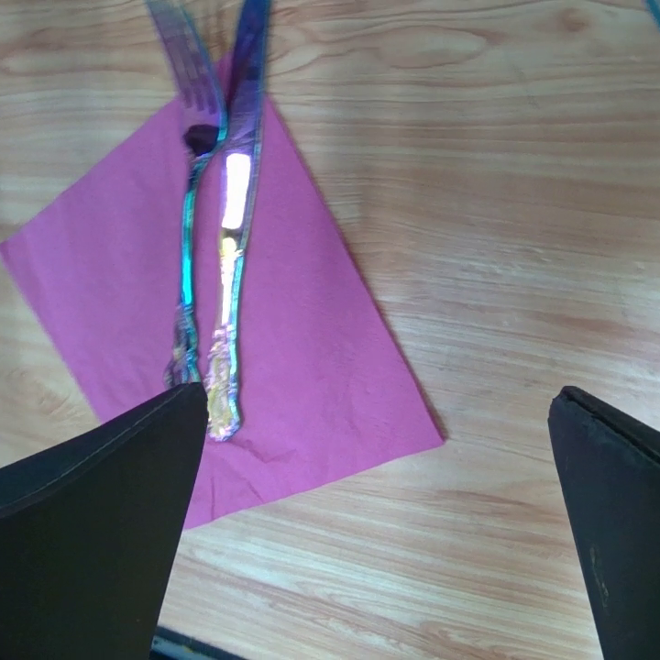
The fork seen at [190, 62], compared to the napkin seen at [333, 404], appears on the left side in the image.
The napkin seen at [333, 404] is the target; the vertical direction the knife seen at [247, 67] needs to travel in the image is down.
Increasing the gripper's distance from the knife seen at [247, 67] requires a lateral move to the right.
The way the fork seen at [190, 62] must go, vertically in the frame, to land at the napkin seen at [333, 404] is down.
